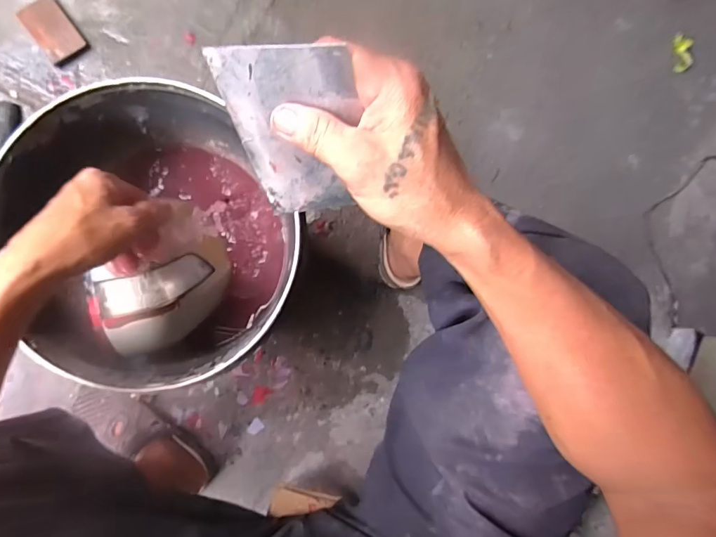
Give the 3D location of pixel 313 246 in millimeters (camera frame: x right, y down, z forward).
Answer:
(-85, -41, 764)

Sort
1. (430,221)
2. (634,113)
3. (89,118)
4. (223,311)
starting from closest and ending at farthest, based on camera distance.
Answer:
(430,221)
(89,118)
(223,311)
(634,113)

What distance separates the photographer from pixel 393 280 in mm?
786

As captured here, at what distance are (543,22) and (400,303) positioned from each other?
70.9 cm

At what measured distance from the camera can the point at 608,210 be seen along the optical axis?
100.6 centimetres

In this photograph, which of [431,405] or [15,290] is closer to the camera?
[15,290]

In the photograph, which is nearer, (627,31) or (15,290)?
(15,290)

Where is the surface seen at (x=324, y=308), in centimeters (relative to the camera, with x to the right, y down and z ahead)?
(-6.6, 7.4, 77.0)

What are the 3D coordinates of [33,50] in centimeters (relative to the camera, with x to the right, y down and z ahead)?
(-58.9, -39.4, 70.5)

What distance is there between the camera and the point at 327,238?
0.773 meters

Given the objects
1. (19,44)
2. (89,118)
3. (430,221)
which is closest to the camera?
(430,221)

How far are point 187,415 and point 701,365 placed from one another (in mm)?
720

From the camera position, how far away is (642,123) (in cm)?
100.5

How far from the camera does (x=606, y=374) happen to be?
262 millimetres

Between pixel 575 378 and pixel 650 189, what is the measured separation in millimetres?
898

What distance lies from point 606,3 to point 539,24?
0.191 m

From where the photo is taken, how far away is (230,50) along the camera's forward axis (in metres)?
0.232

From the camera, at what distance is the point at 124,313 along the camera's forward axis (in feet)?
1.350

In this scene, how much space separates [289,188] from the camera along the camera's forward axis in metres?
0.296

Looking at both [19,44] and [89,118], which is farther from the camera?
[19,44]

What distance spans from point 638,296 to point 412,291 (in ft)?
1.560

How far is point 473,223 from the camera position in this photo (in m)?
0.239

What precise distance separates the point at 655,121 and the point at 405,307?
740mm
